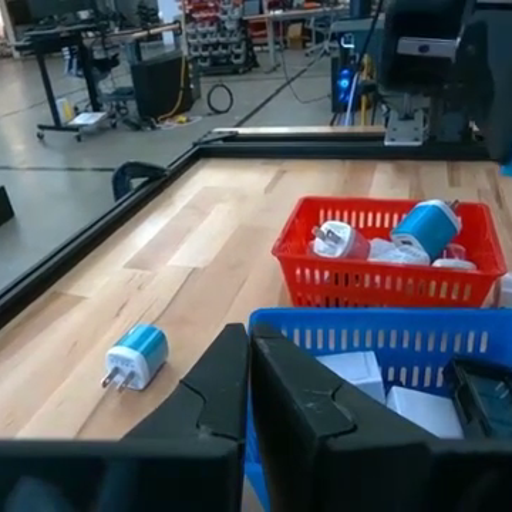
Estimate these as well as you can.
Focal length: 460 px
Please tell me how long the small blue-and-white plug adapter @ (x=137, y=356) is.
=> 1.9 inches
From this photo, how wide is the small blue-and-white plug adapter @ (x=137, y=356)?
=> 1.3 inches
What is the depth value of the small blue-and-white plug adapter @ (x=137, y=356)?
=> 12.0 inches
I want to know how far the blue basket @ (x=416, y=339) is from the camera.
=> 10.5 inches
